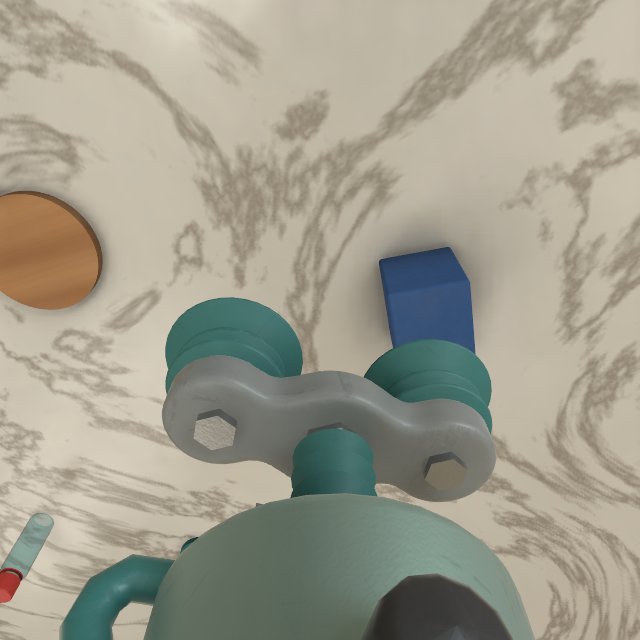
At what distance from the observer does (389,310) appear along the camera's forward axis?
39.6cm

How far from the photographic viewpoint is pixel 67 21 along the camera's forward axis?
36.9 cm

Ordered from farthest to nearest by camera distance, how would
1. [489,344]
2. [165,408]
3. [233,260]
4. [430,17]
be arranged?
1. [489,344]
2. [233,260]
3. [430,17]
4. [165,408]

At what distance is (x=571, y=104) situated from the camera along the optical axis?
392 mm

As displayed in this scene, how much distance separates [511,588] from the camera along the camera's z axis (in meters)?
0.067

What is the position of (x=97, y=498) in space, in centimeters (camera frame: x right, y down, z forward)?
(-24.0, 19.2, 58.5)

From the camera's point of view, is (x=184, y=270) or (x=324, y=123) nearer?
(x=324, y=123)

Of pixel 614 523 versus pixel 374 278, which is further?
pixel 614 523

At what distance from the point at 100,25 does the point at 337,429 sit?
1.244 ft

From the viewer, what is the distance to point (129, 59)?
0.380m

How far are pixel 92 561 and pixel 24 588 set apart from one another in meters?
0.105

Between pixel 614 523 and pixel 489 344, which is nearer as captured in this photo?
pixel 489 344

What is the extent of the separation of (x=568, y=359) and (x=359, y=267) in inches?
8.44

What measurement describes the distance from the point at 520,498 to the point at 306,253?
359mm

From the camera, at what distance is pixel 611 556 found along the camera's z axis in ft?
2.045

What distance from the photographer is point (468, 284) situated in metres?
0.385

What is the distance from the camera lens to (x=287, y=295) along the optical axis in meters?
0.467

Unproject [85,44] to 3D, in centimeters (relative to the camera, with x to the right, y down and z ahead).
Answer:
(-16.3, -19.1, 37.6)

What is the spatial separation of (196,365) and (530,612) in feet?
2.380

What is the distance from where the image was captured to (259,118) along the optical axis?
0.398 metres

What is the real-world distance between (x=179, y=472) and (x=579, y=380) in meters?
0.407

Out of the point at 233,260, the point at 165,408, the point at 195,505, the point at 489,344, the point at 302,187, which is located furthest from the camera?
the point at 195,505

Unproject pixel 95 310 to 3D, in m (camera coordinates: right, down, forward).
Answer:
(-0.197, -0.008, 0.475)
